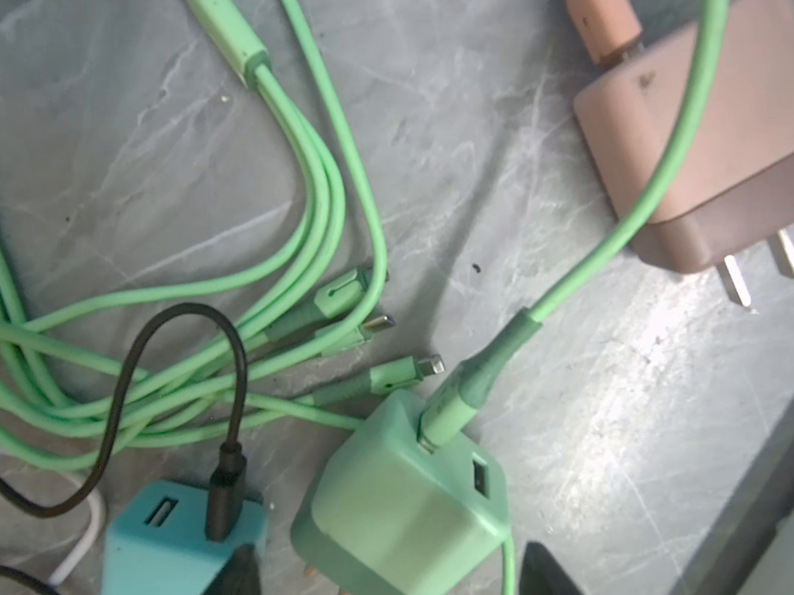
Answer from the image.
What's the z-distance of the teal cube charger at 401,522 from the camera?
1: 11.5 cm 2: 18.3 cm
1: 11.5 cm
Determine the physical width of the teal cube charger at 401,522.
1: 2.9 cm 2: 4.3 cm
2: 4.3 cm
